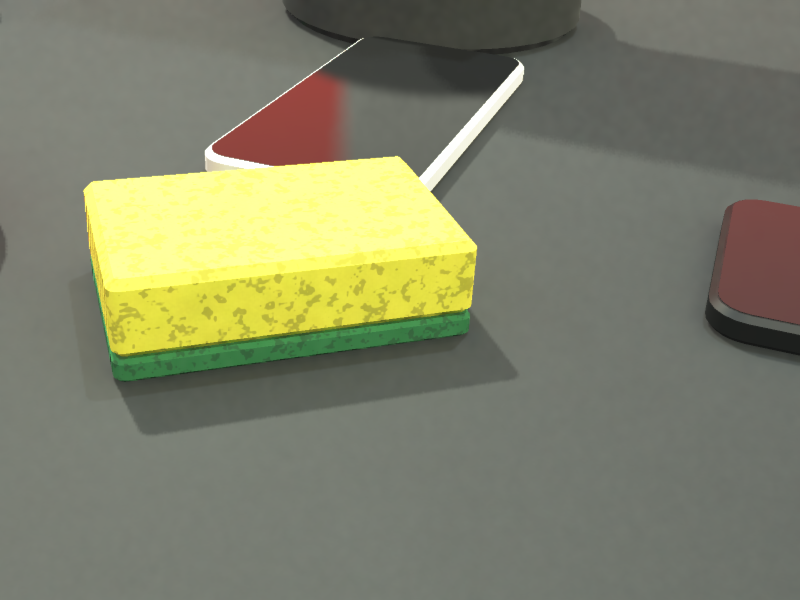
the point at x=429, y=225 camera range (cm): 25.8
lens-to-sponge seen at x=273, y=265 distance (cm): 23.8
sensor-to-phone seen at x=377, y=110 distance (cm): 37.4
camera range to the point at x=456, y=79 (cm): 40.7
